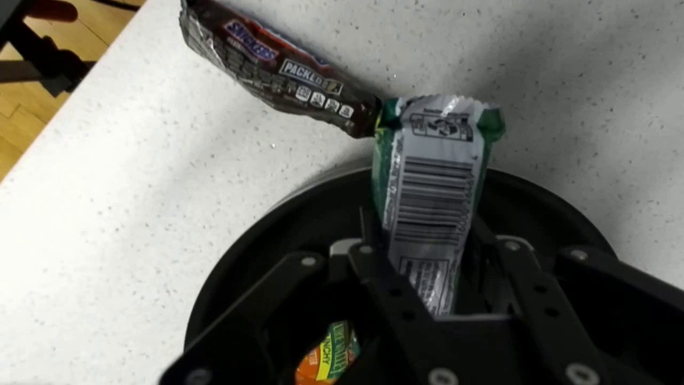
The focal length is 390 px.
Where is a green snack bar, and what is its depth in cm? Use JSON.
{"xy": [438, 131], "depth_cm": 13.8}
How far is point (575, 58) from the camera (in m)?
0.245
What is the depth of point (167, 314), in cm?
29.2
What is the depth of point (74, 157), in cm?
25.1
